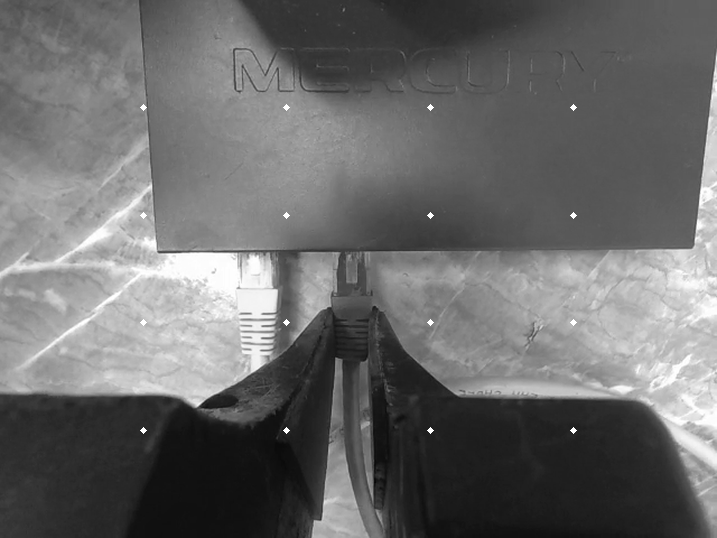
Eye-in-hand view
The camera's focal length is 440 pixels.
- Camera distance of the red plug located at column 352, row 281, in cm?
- approximately 14.0 cm
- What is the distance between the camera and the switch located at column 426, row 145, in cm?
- approximately 12.3 cm
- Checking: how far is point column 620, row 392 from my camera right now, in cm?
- approximately 16.5 cm
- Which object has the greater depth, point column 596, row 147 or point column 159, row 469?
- point column 596, row 147
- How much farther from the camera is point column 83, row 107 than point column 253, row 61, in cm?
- approximately 2.5 cm
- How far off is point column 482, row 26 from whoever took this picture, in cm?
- approximately 11.9 cm
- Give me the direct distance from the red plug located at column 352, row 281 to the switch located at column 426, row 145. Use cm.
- approximately 4.7 cm
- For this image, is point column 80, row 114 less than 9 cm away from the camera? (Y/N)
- N
